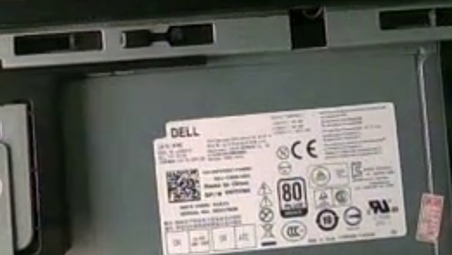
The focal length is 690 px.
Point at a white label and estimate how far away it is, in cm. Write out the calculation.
Pixel: (283, 179)
Edges: (157, 191), (399, 170)
Size in the image = sqrt((399 - 157)^2 + (191 - 170)^2) = 243 px
Physical size: about 7.7 cm
Depth = focal length * physical size / size in the image = 690 * 7.7 / 243 = 21.9 cm
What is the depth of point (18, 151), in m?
0.20
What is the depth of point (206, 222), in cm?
21.5
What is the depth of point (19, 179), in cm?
20.2
